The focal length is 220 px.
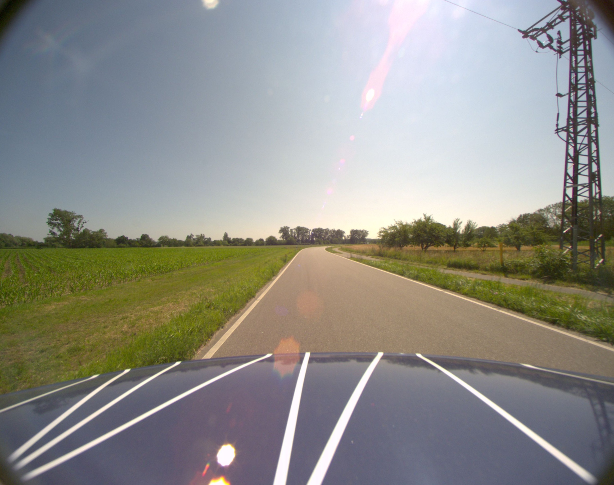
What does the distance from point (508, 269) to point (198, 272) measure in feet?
68.5

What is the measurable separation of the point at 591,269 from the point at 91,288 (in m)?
24.2

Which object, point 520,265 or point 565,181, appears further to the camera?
point 520,265

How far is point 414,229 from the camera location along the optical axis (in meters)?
32.8

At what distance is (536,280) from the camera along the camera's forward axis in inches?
409

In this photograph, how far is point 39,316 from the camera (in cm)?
718

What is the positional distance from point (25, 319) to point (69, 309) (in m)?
1.14

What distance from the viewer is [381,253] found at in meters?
26.1

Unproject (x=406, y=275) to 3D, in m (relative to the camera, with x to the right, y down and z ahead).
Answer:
(4.68, 1.45, 10.28)

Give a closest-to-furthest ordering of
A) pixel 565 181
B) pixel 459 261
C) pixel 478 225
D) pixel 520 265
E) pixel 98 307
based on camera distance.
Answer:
pixel 98 307, pixel 565 181, pixel 520 265, pixel 459 261, pixel 478 225

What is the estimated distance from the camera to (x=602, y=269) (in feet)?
29.8

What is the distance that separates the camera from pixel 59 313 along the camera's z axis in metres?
7.46

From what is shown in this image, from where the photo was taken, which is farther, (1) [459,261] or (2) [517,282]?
(1) [459,261]

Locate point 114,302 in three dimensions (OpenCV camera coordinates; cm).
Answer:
(-785, 234, 873)

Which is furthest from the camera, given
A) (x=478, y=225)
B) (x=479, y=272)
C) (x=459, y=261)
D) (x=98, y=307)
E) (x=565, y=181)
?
(x=478, y=225)

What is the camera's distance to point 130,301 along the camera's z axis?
912cm

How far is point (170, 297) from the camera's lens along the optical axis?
1013 centimetres

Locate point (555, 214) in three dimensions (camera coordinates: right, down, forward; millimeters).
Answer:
(84490, -10299, 73800)

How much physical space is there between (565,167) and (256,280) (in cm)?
1506

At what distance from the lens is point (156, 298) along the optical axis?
9.63 meters

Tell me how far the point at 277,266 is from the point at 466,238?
102ft

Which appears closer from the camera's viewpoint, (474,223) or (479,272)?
(479,272)

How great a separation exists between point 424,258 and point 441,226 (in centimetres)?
1648
